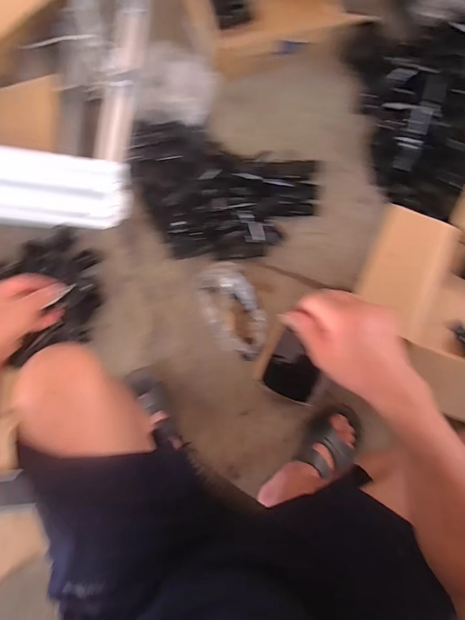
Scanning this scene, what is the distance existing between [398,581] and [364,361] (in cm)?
35.5

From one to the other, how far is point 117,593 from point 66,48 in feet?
3.673

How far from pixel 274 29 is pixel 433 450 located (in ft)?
2.998

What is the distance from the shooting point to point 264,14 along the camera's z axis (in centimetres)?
83.3

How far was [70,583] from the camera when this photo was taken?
436 mm

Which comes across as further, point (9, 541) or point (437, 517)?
point (9, 541)

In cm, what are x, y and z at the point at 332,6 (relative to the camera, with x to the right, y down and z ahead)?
(22.8, -69.0, 81.1)

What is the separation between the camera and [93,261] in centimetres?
81.2

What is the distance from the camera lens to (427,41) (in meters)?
0.885

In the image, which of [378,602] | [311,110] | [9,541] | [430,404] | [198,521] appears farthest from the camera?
[311,110]

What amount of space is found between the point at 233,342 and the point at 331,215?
0.378 metres

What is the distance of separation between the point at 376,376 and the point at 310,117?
848mm

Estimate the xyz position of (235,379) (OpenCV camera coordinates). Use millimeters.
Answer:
(8, 159, 818)

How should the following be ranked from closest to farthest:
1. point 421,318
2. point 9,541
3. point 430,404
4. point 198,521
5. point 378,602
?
1. point 430,404
2. point 378,602
3. point 198,521
4. point 421,318
5. point 9,541

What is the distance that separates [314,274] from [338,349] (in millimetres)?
480

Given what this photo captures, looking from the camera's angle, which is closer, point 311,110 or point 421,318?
point 421,318

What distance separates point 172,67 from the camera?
0.819 meters

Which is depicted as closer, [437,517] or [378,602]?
[437,517]

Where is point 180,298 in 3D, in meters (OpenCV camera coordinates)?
(-0.120, -0.027, 0.825)

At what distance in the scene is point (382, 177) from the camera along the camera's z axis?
2.871ft

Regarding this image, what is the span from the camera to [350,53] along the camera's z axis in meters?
0.872

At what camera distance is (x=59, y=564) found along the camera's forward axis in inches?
17.35

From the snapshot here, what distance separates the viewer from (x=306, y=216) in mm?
848
